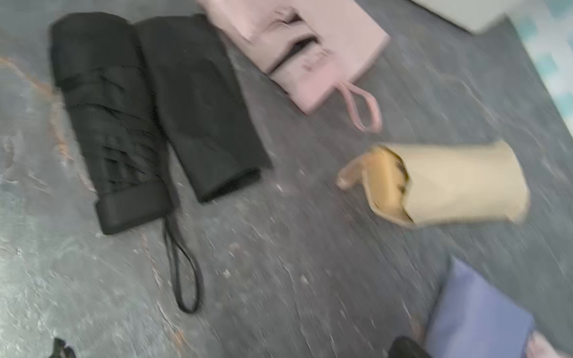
[request] Depth comparison between the black umbrella at 111,115 and point 320,174: which is farther?
[reply] point 320,174
[request] Which is nearer to us in this shot, point 219,181 or point 274,232?
[reply] point 219,181
[request] How far is the beige umbrella at 449,185 from me, looking through this camera?
[reply] about 33.2 centimeters
[request] what depth is point 395,167 at
[reply] about 32.6 centimeters
[request] How far is point 281,41 from where the picture was taken?
[reply] about 31.4 centimeters
[request] Which is farther away in this picture, point 206,167 or point 306,129?
[reply] point 306,129
[request] Length of the straight line joining the beige umbrella at 449,185 and the black umbrella at 111,115?
[reply] about 29.6 centimeters
